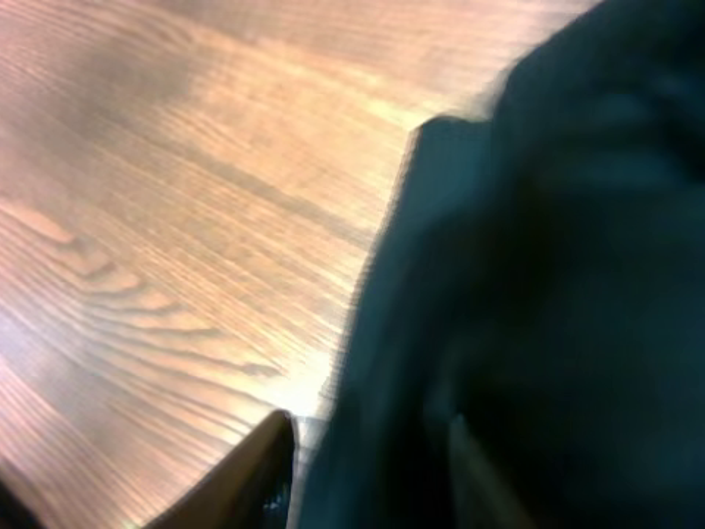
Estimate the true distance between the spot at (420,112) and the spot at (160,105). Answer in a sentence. distance from the spot at (420,112) to the spot at (160,105) is roughly 17.0cm
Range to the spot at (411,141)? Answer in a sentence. From the lens, the spot at (411,141) is about 23.1cm away.
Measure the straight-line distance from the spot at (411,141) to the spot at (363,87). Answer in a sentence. The segment joining the spot at (411,141) and the spot at (363,87) has a length of 3.9cm.
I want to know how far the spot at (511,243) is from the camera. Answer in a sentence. Seen from the camera, the spot at (511,243) lies at a depth of 20.3cm.
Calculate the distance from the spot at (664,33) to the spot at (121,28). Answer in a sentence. distance from the spot at (664,33) to the spot at (121,28) is roughly 31.0cm
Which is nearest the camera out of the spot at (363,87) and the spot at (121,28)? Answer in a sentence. Looking at the spot at (363,87) and the spot at (121,28), what sits nearer the lens is the spot at (363,87).
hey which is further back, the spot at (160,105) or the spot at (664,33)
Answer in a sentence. As for the spot at (160,105) and the spot at (664,33), the farther away is the spot at (160,105).
